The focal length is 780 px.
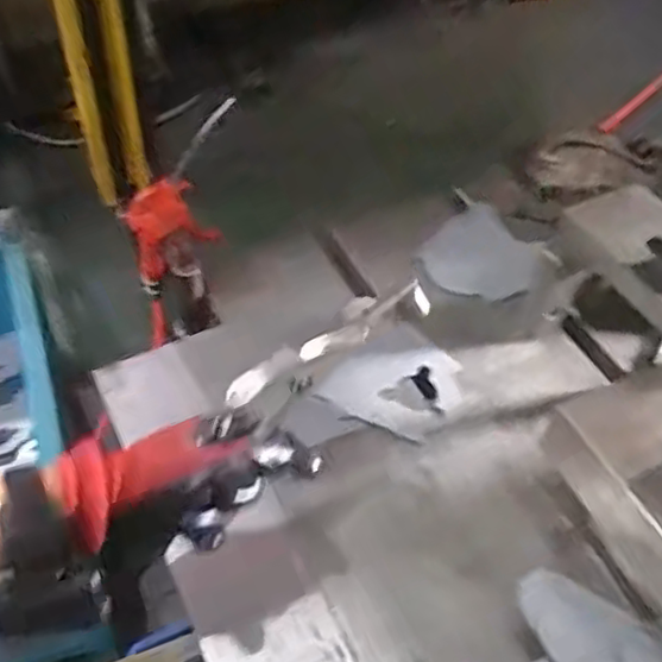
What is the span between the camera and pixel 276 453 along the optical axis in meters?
0.496

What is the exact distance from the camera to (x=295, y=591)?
0.577 m

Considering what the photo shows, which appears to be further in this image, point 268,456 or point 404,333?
point 404,333

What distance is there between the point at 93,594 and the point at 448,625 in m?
0.253

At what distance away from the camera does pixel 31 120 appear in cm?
246.1

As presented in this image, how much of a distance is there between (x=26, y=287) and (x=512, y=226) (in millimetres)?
1107

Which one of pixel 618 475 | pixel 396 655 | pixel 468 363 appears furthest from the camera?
pixel 468 363

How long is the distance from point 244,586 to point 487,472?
0.216 meters

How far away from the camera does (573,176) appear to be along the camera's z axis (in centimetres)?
85.2

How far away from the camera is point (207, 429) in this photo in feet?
1.663

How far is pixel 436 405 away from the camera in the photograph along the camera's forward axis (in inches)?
27.10

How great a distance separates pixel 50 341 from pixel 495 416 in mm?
1187

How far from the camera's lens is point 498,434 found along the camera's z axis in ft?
2.218

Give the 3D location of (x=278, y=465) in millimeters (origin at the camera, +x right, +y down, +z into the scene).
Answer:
(-33, 84, 496)

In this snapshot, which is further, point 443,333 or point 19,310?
point 19,310

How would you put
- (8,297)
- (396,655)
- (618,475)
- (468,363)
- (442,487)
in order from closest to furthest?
(618,475) < (396,655) < (442,487) < (468,363) < (8,297)

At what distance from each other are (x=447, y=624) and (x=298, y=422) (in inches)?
7.57

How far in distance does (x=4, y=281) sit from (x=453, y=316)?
3.763ft

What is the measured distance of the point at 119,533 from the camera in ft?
1.884

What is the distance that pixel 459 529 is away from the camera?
2.039 feet

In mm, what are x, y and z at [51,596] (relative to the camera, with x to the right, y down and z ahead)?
(-164, 155, 457)

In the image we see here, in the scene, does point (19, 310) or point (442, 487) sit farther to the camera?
point (19, 310)

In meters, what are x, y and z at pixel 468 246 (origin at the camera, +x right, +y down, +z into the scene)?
(0.142, -0.089, 0.817)
